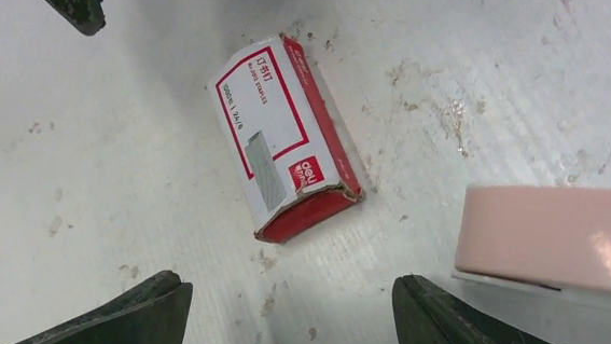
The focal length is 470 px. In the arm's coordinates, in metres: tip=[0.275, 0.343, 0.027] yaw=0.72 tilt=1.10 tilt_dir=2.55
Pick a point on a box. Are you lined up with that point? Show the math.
Box: pixel (296, 174)
Where the gripper would land, going straight down: (316, 287)
Offset right in the image ≈ 0.002 m
Offset up in the image ≈ 0.036 m
Image right, in the arm's axes = (cos(yaw), sin(yaw)) = (cos(0.72), sin(0.72)) = (0.752, 0.659)
Image up, in the arm's axes = (-sin(yaw), cos(yaw)) = (-0.659, 0.752)
Move = offset right × image right + offset up × image up = 0.002 × (0.752, 0.659) + 0.036 × (-0.659, 0.752) = (-0.022, 0.028) m
Target = tip + move = (0.275, 0.343) + (-0.022, 0.028) = (0.253, 0.371) m
Length of the move = √((-0.022)² + 0.028²) = 0.036 m
Lined up (within 0.02 m)? 0.036 ≥ 0.02, so no
